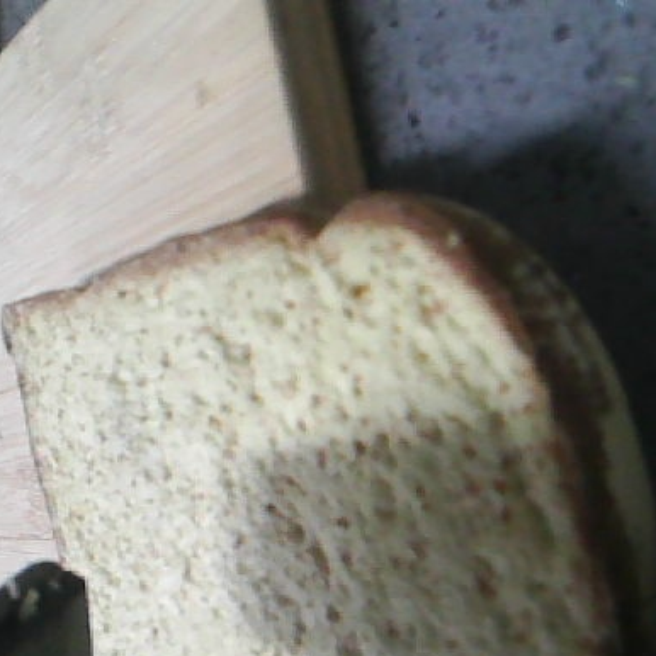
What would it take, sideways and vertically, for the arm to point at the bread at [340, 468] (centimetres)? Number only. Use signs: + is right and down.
(-0.3, -1.8)
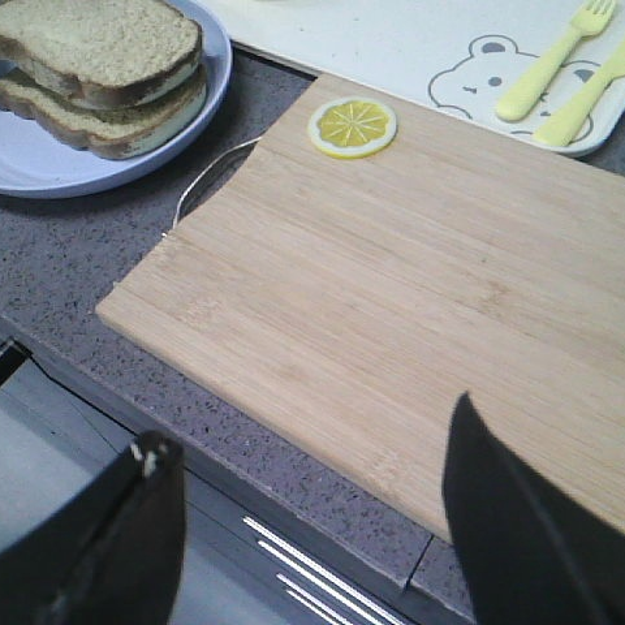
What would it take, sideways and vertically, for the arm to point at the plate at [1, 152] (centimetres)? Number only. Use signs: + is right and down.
(-21.7, -0.5)
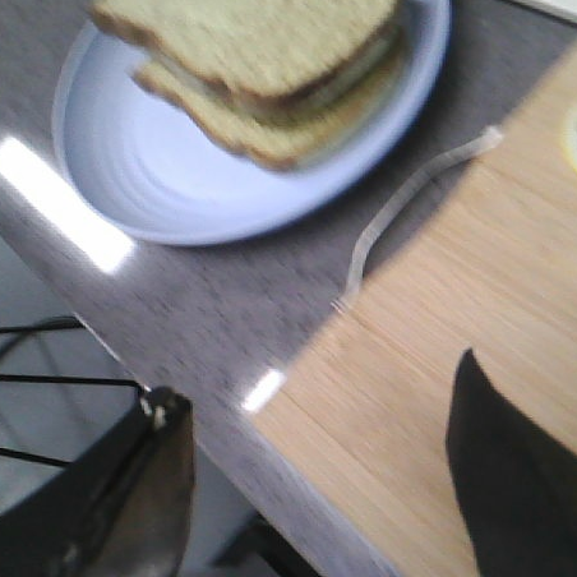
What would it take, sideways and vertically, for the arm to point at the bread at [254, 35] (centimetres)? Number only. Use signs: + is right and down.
(-2.8, -6.4)
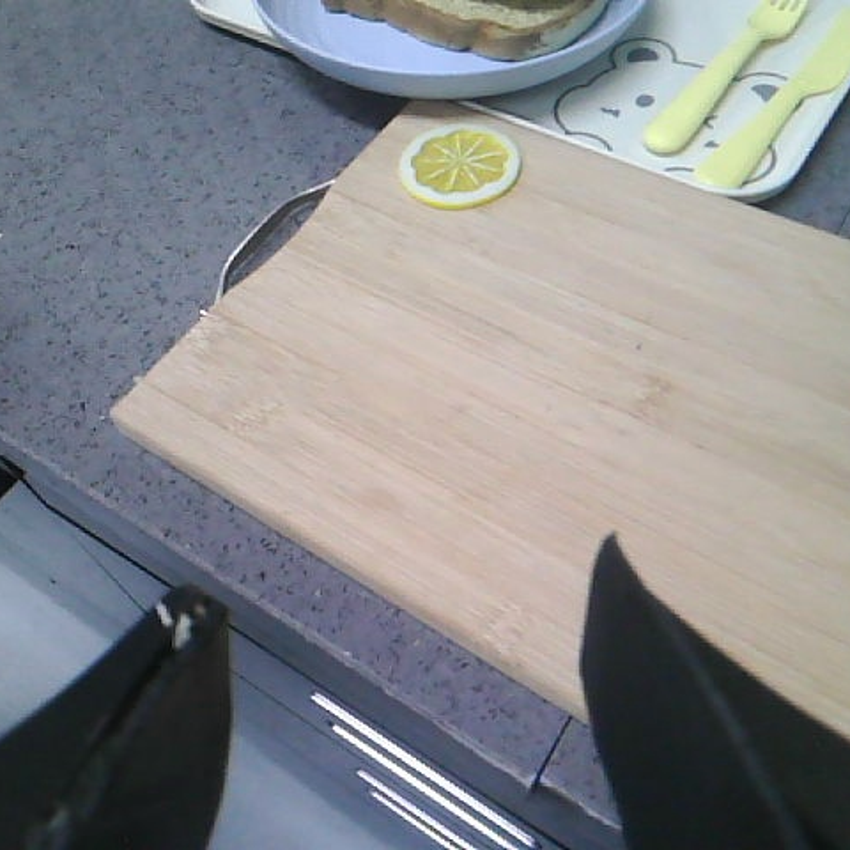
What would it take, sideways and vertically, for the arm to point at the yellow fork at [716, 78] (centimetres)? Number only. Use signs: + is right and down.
(16.6, -6.9)
